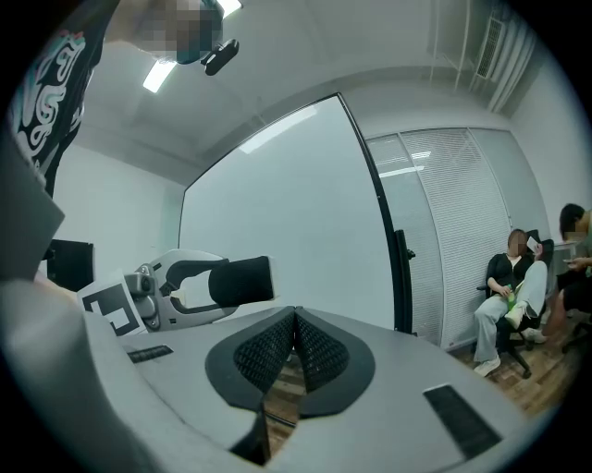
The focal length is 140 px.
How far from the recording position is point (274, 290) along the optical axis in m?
0.15

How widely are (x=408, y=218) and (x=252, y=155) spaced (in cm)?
133.2

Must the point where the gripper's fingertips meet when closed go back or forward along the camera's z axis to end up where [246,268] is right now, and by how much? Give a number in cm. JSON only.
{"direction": "forward", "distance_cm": 5.1}

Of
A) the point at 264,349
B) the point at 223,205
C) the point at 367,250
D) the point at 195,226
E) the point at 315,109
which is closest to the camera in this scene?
the point at 264,349

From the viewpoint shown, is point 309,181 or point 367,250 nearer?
point 367,250

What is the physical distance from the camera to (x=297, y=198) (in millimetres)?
402

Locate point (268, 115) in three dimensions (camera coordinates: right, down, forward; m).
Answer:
(-0.422, -1.872, 1.773)

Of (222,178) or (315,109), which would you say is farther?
(222,178)

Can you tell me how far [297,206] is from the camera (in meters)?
0.40

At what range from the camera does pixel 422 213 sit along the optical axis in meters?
1.01

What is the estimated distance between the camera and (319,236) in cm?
35.6

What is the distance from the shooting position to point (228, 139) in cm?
205.8

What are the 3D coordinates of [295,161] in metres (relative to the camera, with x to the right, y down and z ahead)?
(-0.001, -0.243, 0.425)

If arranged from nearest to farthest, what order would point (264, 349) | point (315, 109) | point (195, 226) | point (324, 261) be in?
point (264, 349), point (324, 261), point (315, 109), point (195, 226)

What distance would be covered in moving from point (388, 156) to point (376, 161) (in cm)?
14.7

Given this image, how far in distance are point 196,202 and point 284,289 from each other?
75.0 centimetres

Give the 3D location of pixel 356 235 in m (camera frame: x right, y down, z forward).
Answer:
(0.144, -0.001, 0.314)

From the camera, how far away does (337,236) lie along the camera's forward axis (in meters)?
0.34

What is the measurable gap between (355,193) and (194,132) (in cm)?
285.0

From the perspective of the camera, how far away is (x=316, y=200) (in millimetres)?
373

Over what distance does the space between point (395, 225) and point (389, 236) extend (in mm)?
1090

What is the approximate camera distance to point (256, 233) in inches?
17.97

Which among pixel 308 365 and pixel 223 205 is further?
pixel 223 205

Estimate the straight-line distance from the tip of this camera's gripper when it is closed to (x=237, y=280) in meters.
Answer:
0.08

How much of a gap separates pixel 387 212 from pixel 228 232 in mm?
543

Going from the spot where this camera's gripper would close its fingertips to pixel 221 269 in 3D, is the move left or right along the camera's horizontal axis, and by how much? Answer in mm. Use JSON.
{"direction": "left", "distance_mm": 93}

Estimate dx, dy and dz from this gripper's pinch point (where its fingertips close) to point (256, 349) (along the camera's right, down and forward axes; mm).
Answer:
(-14, 8, -46)
